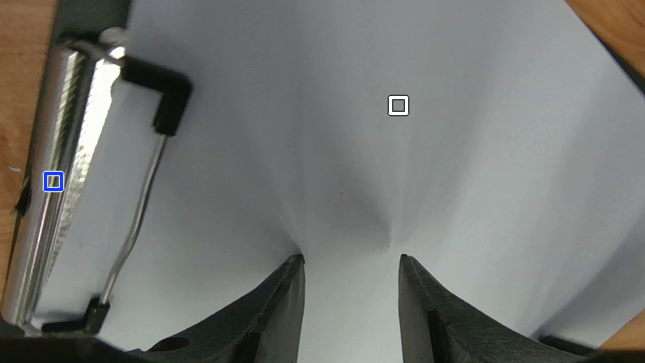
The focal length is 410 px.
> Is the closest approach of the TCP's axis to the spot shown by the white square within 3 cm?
No
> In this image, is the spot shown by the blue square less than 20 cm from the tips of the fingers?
Yes
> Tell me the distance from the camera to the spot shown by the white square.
12.6 cm
